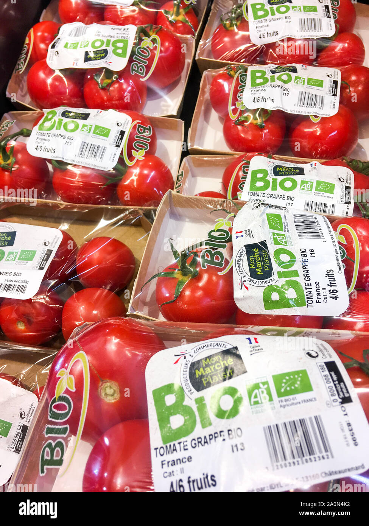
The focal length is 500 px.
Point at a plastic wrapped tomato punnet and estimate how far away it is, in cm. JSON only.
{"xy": [106, 69], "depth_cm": 48.9}
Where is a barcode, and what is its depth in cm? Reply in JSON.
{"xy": [297, 439], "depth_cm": 23.7}
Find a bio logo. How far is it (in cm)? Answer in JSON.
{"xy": [60, 416], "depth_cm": 28.5}
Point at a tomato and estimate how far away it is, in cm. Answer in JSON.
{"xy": [107, 373], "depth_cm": 28.8}
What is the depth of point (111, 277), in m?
0.41
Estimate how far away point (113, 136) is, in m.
0.45
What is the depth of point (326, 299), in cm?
31.1
